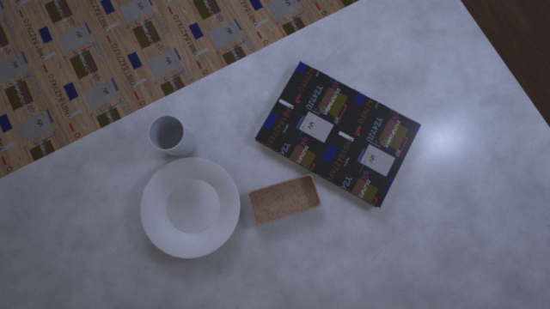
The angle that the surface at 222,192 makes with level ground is 27°.
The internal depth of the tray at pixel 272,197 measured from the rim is 0.5 in.
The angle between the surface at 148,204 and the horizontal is 25°.
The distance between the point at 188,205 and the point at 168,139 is 4.2 in.
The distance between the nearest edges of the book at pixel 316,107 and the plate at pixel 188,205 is 2.5 in.
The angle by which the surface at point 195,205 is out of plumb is 90°.
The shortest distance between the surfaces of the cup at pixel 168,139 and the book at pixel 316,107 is 3.6 in.
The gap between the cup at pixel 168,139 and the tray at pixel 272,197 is 4.3 in.
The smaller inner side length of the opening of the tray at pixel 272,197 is 1.8 in.
